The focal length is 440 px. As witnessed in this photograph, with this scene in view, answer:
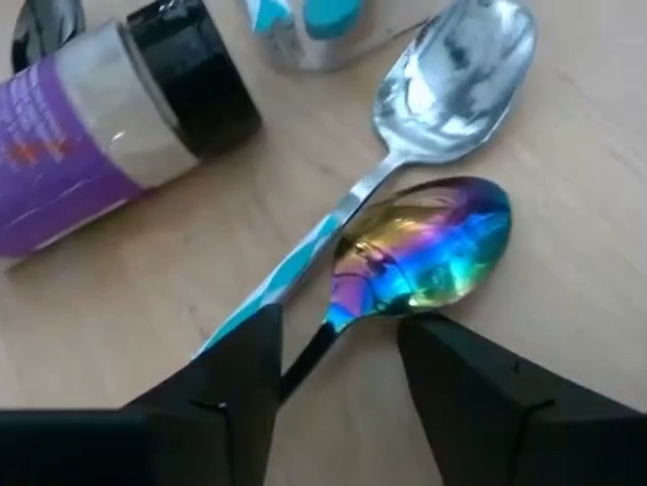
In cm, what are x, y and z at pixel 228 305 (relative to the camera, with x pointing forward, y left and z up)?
(11.3, 2.5, -1.6)

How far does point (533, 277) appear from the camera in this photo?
3.94 inches

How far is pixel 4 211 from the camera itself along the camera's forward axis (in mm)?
110

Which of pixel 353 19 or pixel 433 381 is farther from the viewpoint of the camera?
pixel 353 19

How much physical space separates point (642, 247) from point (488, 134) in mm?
42

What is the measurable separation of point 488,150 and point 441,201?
25mm

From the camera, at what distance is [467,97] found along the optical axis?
0.373 ft

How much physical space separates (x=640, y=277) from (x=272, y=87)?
11.0cm

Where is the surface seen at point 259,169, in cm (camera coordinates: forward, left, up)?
(12.7, 1.9, 2.2)

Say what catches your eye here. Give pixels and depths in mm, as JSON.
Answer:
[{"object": "iridescent spoon", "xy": [418, 257], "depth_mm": 95}, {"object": "plain silver spoon", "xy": [452, 68], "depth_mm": 116}]

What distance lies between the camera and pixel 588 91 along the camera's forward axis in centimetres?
11.5

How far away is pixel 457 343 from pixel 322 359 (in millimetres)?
34

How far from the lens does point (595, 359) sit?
91 mm

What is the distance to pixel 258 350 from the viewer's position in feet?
0.251

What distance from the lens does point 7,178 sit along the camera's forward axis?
0.105 m

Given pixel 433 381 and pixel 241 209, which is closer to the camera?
pixel 433 381

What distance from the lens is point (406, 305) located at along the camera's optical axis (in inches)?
3.70
